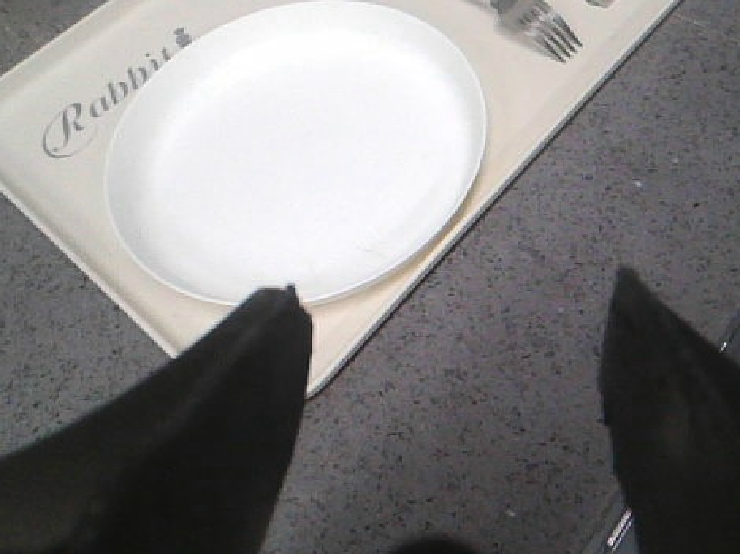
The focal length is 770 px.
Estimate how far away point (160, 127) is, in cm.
39.9
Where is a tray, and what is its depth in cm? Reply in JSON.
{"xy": [37, 130], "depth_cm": 41.7}
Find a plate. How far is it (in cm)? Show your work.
Location: (305, 144)
Opposite edges: (110, 151), (482, 151)
Span in pixels = 482 - 110 = 372 px
True span ≈ 18.1 cm
Depth = focal length * true span / span in pixels = 770 * 18.1 / 372 = 37.5 cm
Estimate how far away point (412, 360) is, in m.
0.325
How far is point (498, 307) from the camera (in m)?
0.335
